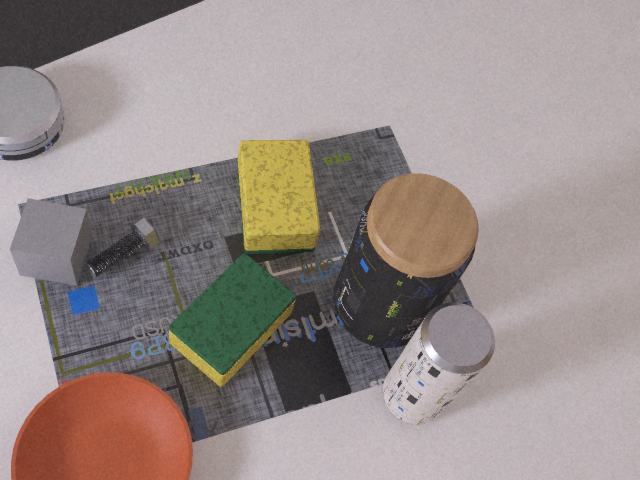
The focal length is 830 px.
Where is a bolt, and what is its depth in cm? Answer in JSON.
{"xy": [124, 247], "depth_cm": 69.5}
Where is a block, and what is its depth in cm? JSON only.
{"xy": [51, 241], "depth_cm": 65.7}
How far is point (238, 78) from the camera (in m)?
0.82
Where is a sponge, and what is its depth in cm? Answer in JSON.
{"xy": [231, 319], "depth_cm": 66.1}
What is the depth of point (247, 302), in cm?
67.0
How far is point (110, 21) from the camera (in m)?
1.18
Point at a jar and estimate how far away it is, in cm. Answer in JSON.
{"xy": [404, 258], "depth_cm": 57.8}
